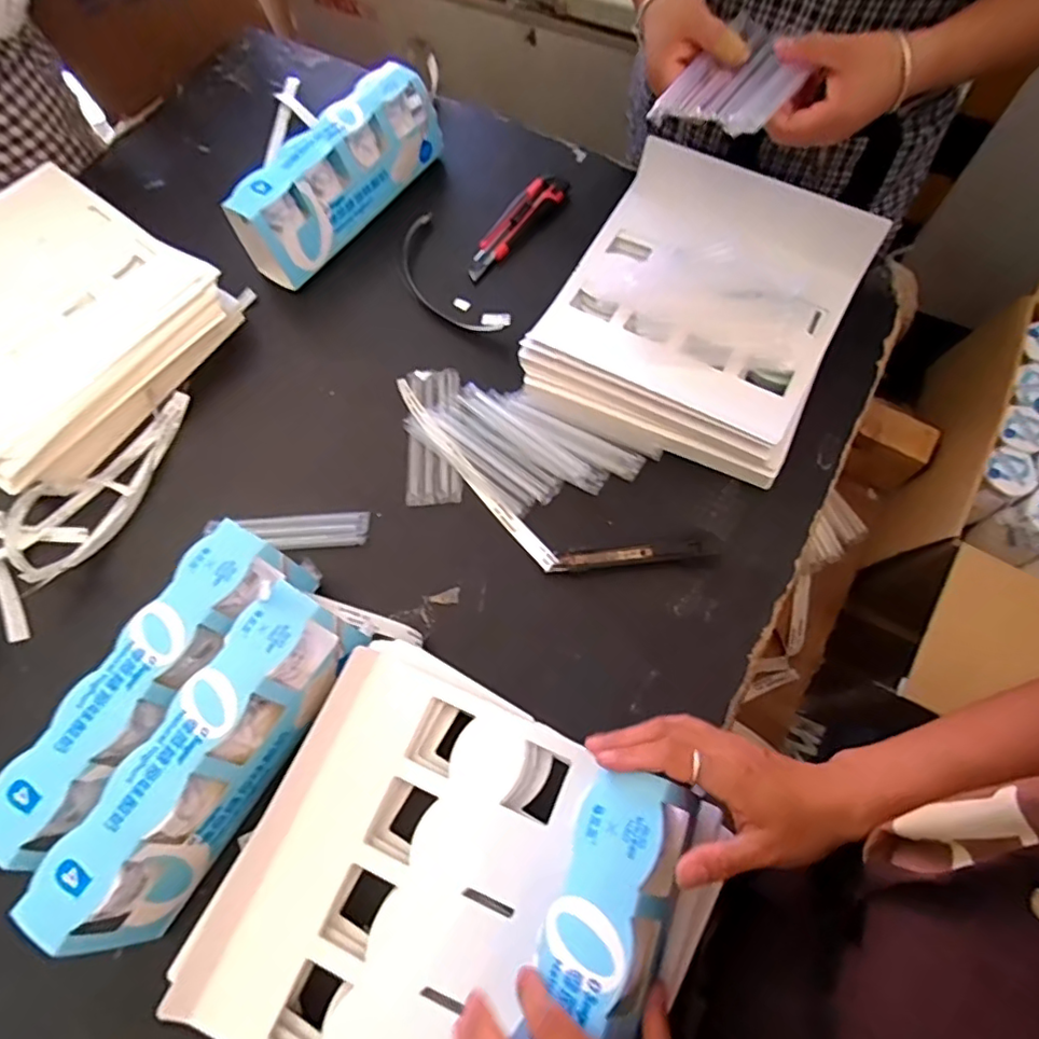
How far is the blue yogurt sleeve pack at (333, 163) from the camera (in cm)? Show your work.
Opposite edges: (246, 254), (427, 88)
True size across the view ≈ 28.2 cm
Apparent size = √((427 − 246)² + (254 − 88)²) = 246 px
Focal length ≈ 620 px
Distance = focal length × true size / apparent size = 620 × 28.2 / 246 = 71.1 cm
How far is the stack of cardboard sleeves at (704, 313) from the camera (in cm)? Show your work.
Opposite edges: (756, 172), (631, 448)
True size across the view ≈ 31.8 cm
Apparent size = √((756 − 631)² + (448 − 172)²) = 303 px
Distance = focal length × true size / apparent size = 620 × 31.8 / 303 = 65.1 cm
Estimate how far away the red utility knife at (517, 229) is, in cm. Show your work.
Opposite edges: (468, 275), (567, 182)
True size across the view ≈ 16.3 cm
Apparent size = √((567 − 468)² + (275 − 182)²) = 136 px
Distance = focal length × true size / apparent size = 620 × 16.3 / 136 = 74.3 cm
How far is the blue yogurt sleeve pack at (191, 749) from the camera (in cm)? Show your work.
Opposite edges: (321, 605), (52, 957)
True size across the view ≈ 34.8 cm
Apparent size = √((321 − 52)² + (957 − 605)²) = 443 px
Distance = focal length × true size / apparent size = 620 × 34.8 / 443 = 48.7 cm
